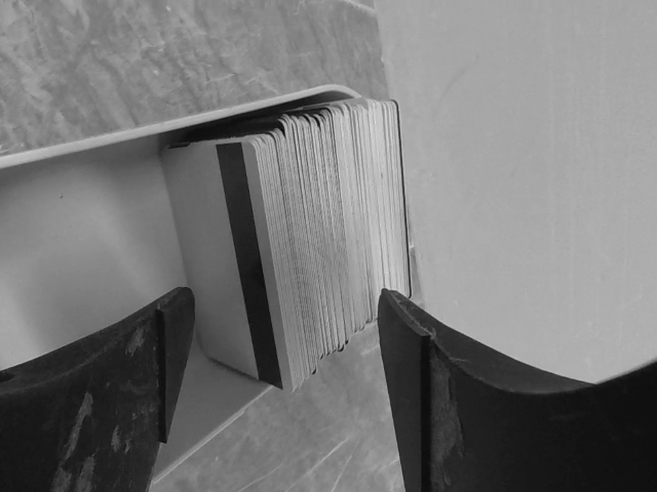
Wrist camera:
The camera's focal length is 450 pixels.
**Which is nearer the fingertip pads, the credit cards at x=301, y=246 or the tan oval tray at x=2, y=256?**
the credit cards

